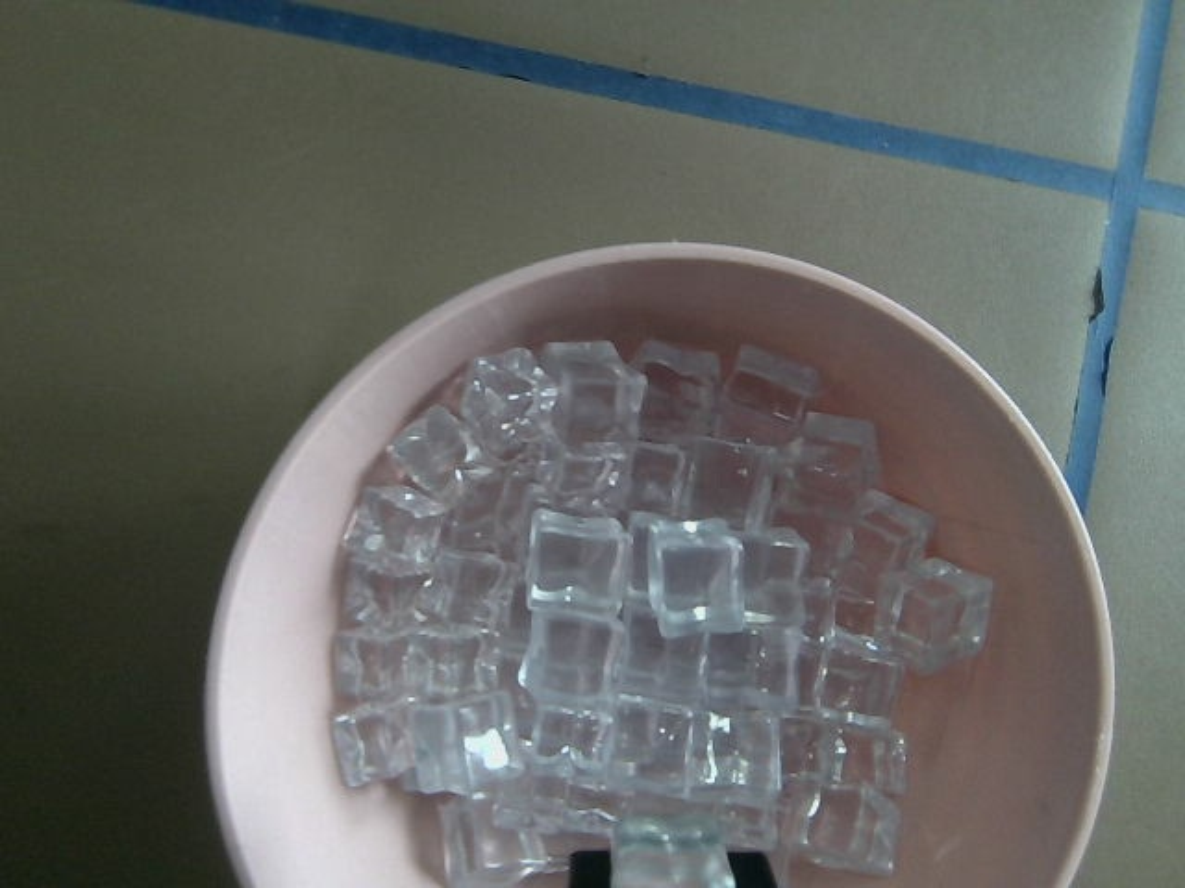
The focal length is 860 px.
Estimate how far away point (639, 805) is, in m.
0.232
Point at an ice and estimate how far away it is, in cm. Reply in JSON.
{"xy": [680, 374], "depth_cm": 23.4}
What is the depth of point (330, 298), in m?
0.275
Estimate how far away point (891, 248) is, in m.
0.291
